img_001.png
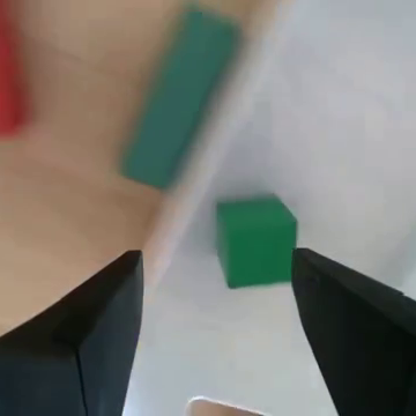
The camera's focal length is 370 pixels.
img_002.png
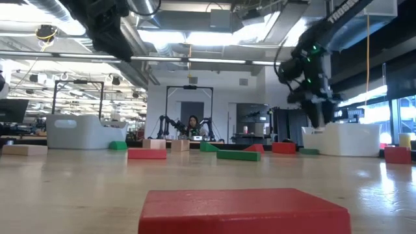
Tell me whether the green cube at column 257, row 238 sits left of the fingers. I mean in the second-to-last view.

no

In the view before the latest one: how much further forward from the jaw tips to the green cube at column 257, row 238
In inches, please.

The green cube at column 257, row 238: 2.0 inches.

